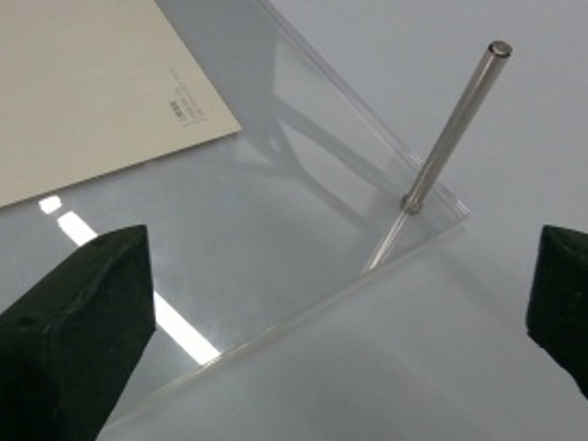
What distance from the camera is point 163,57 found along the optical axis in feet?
0.640

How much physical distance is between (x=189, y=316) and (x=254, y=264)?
0.084ft

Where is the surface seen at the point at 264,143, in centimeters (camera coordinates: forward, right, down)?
(17.7, -1.1, -2.9)

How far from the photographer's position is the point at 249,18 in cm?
22.0

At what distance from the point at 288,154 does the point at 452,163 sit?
2.62 inches

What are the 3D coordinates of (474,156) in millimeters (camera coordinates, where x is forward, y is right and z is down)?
(191, 74, -26)

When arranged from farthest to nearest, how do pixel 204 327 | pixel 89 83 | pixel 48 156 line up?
pixel 89 83, pixel 48 156, pixel 204 327

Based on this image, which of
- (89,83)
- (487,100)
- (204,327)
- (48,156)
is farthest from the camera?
(487,100)

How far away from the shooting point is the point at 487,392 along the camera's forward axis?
136 millimetres

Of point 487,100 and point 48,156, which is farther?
point 487,100

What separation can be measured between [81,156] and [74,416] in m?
0.115

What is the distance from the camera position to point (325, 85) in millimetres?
201

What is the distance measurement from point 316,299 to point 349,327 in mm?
13

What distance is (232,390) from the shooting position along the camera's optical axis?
0.126 m

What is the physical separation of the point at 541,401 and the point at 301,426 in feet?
0.237

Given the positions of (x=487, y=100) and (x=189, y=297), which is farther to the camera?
(x=487, y=100)

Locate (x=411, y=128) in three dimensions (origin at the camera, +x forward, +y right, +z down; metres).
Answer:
(0.195, 0.049, -0.038)

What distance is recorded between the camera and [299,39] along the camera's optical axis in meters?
0.217

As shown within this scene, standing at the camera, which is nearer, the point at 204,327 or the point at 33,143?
the point at 204,327

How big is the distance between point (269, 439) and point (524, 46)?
0.231 m

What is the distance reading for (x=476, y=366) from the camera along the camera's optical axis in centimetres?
14.0

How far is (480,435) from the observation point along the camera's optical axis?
129 millimetres

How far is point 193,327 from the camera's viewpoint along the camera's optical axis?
134mm
